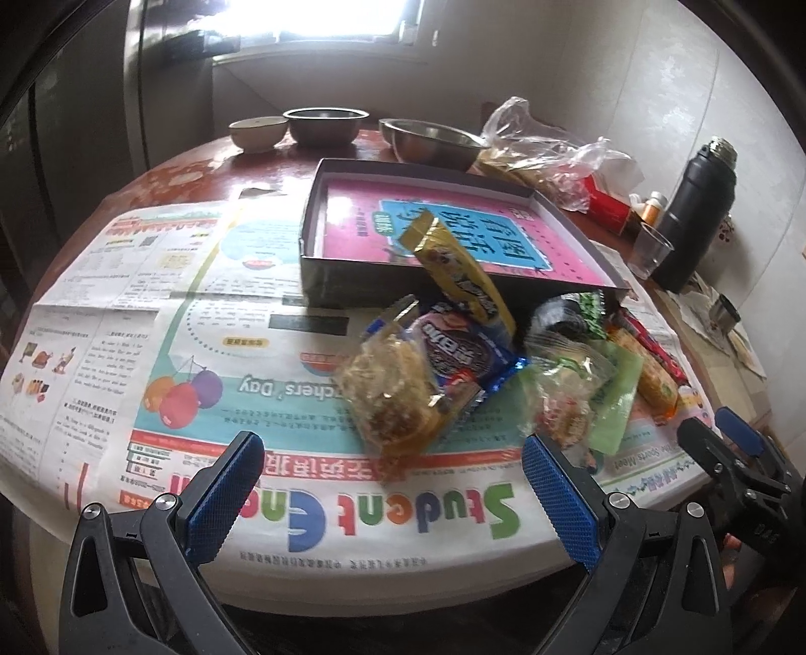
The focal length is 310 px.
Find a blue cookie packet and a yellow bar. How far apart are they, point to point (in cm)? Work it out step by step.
Blue cookie packet: pixel (459, 348), depth ~ 17.7 cm
Yellow bar: pixel (454, 267), depth ~ 16.9 cm
Difference across the image ~ 4.5 cm
Depth difference = 17.7 - 16.9 = 0.8 cm
Straight-line distance = sqrt(difference across the image**2 + depth difference**2) = sqrt(4.5**2 + 0.8**2) = 4.6 cm
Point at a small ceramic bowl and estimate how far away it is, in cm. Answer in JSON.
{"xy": [257, 131], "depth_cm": 39.7}
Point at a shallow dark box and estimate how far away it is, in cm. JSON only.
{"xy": [323, 282], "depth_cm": 19.5}
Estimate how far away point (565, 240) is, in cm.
33.5
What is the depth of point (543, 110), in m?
1.087
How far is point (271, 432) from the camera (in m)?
0.149
